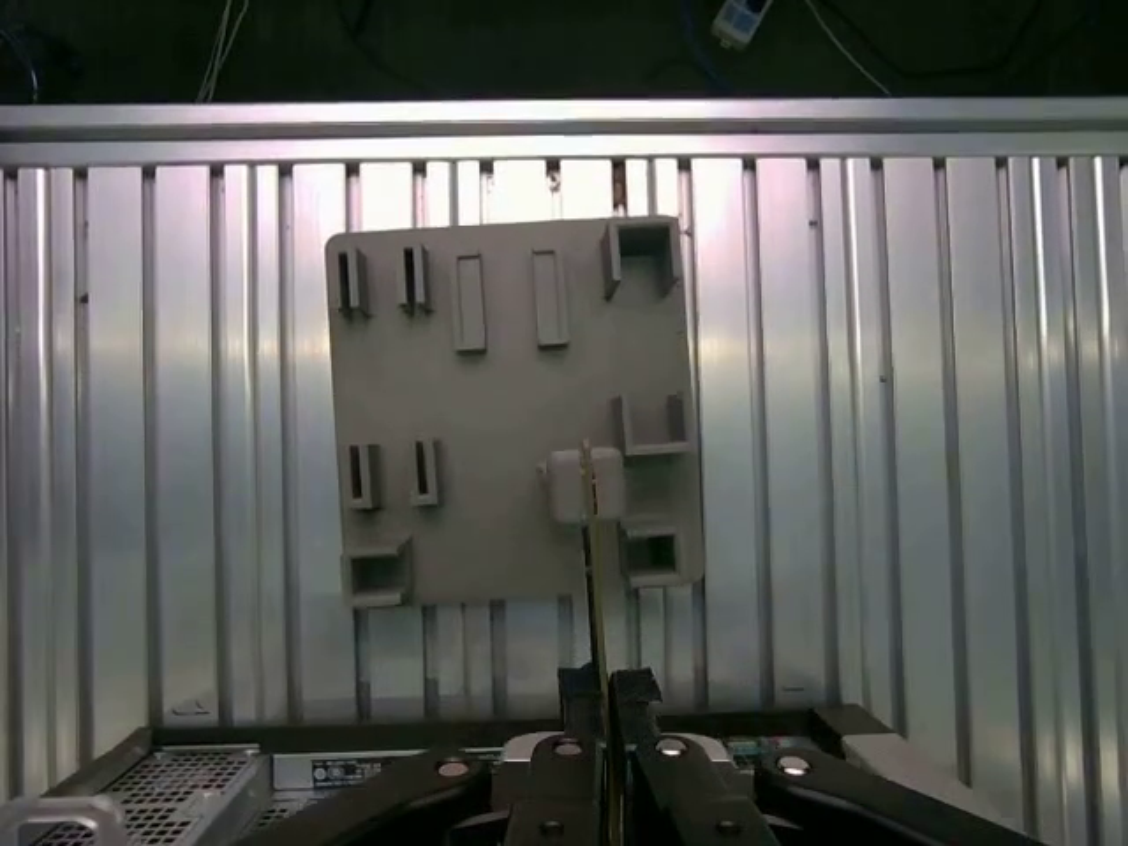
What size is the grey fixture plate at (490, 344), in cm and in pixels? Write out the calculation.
Actual size ≈ 21.7 cm
Edge pixels: (505, 224), (524, 595)
Apparent size = √((524 − 505)² + (595 − 224)²) = 371 px
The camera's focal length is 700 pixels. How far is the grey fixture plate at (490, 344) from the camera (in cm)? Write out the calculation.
Depth = focal length × actual size ÷ apparent size = 700 × 21.7 ÷ 371 = 40.9 cm
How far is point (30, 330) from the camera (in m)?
0.405
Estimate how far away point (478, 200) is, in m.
0.418
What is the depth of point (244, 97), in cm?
127.7
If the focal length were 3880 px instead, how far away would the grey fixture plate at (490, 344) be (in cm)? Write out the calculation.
Depth = focal length × actual size ÷ apparent size = 3880 × 21.7 ÷ 371 = 226.9 cm
